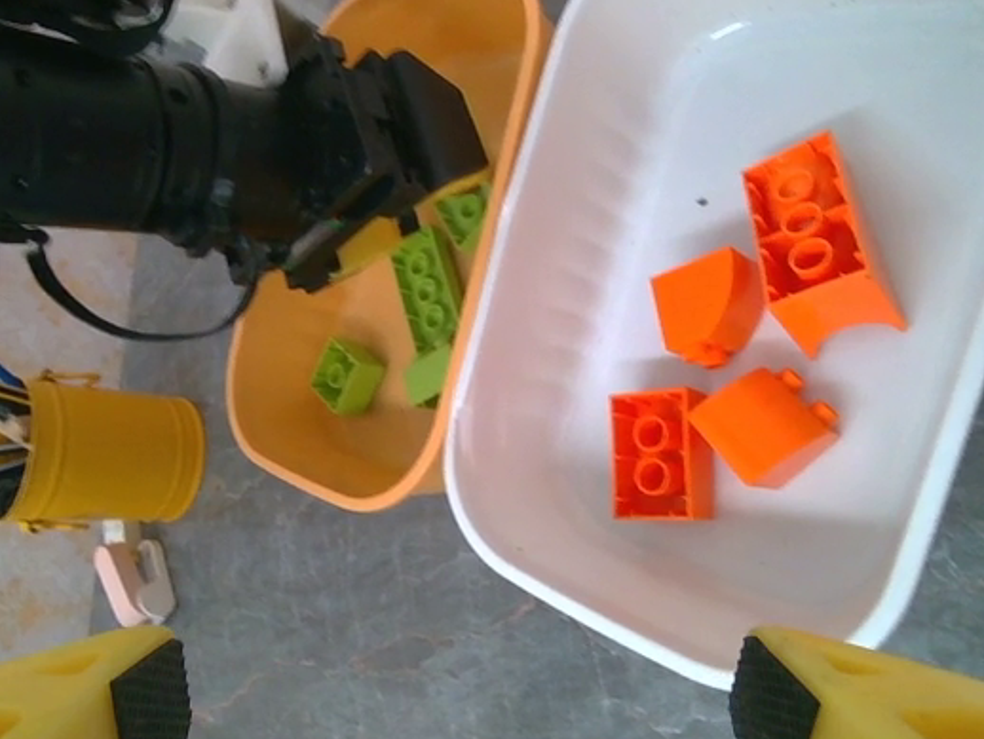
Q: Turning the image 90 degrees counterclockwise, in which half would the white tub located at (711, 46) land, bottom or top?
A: top
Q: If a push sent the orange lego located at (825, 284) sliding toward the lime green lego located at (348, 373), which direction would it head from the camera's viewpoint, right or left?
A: left
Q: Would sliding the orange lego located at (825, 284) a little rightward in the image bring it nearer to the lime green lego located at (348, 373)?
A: no
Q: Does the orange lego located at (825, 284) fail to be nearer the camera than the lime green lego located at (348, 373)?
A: no
